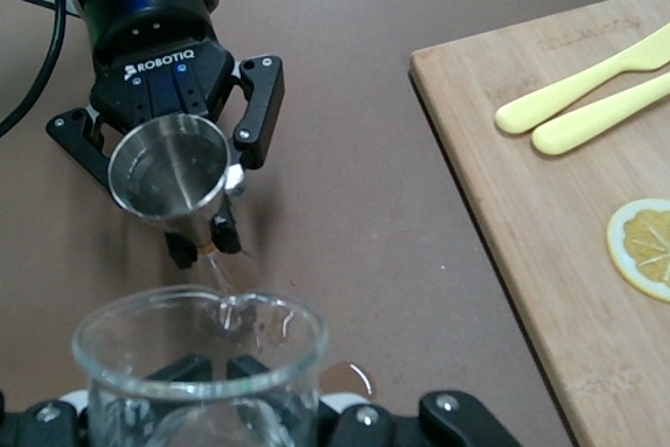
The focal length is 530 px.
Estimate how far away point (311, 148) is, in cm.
38.0
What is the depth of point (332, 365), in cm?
13.9
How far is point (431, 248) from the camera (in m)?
0.325
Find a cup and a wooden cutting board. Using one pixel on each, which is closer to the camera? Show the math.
Cup: pixel (219, 444), depth ≈ 8.8 cm
Wooden cutting board: pixel (614, 346), depth ≈ 26.2 cm
Compare the depths: 8.8 < 26.2
Answer: cup
